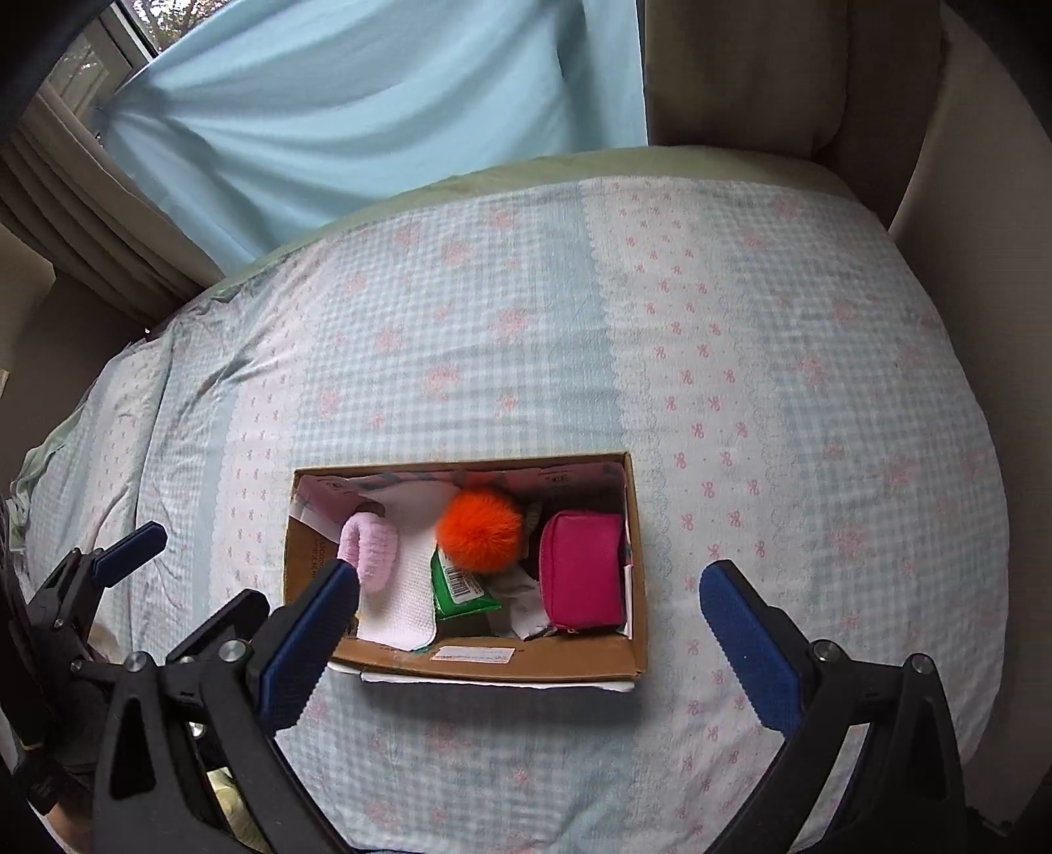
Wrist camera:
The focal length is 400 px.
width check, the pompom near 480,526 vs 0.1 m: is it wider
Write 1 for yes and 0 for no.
0
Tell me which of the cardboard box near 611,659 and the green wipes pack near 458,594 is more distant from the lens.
the green wipes pack
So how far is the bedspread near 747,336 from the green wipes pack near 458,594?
0.411 m
